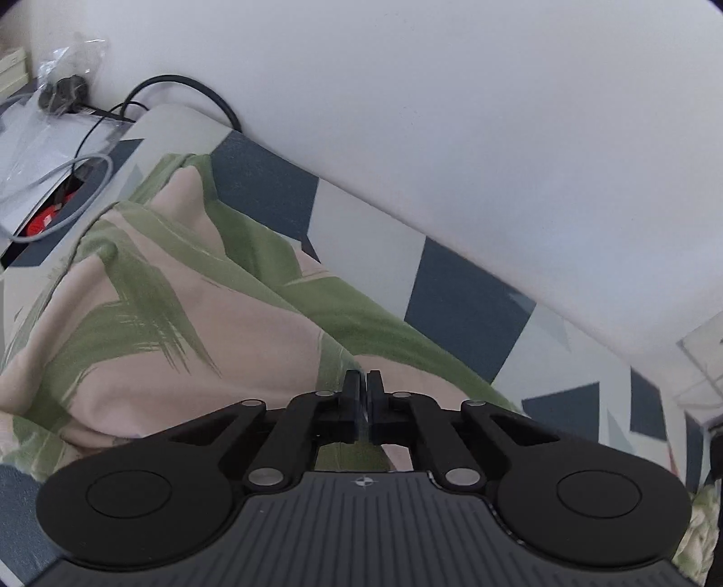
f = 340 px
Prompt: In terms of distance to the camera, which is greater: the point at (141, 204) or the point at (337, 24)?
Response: the point at (141, 204)

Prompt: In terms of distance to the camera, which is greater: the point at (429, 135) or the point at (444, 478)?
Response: the point at (429, 135)

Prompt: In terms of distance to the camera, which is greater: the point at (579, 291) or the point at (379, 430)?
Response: the point at (579, 291)

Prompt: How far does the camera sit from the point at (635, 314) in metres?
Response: 0.238 m

